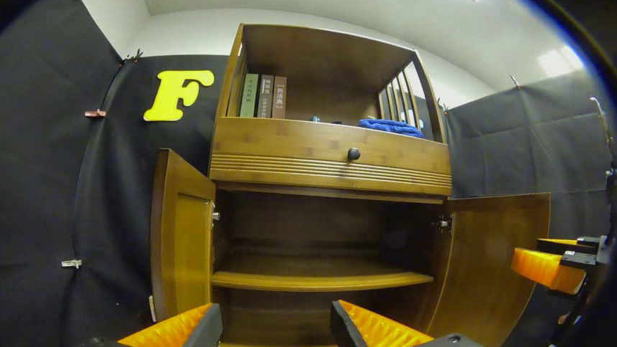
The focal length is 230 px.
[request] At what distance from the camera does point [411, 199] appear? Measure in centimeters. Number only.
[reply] 48.1
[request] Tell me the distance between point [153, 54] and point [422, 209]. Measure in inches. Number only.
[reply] 61.1
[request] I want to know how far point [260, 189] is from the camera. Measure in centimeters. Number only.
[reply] 43.7
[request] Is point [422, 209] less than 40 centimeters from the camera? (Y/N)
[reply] N
